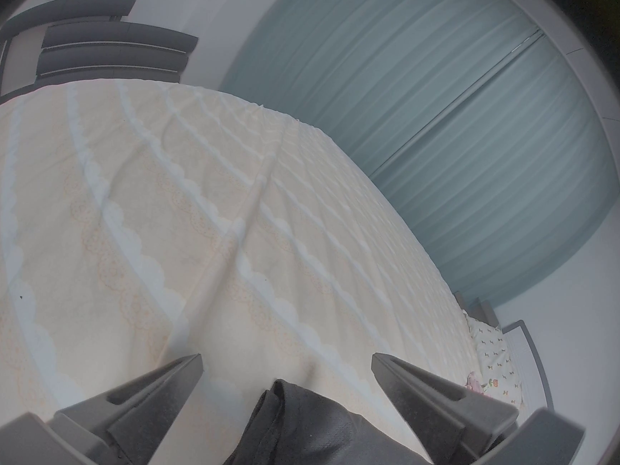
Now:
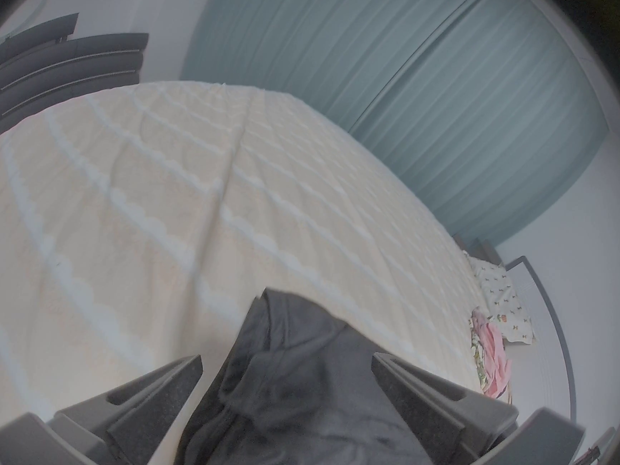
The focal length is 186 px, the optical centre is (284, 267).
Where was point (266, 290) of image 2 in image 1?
[279, 381]
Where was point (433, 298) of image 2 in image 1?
[438, 369]
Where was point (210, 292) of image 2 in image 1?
[210, 379]
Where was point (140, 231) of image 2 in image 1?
[130, 275]
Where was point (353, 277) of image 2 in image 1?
[370, 356]
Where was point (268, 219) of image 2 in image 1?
[291, 280]
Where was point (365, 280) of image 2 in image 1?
hidden
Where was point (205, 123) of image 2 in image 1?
[236, 142]
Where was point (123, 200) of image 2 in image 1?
[118, 222]
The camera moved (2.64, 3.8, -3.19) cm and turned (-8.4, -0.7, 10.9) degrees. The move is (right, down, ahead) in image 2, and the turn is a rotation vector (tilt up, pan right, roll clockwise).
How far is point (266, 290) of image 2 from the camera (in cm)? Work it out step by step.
Match in image 1: (279, 381)
Lens distortion: too large to triangulate
Estimated depth ≈ 15.6 cm
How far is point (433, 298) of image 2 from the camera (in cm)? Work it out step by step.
Match in image 1: (438, 369)
Lens distortion: too large to triangulate
Estimated depth ≈ 33.8 cm
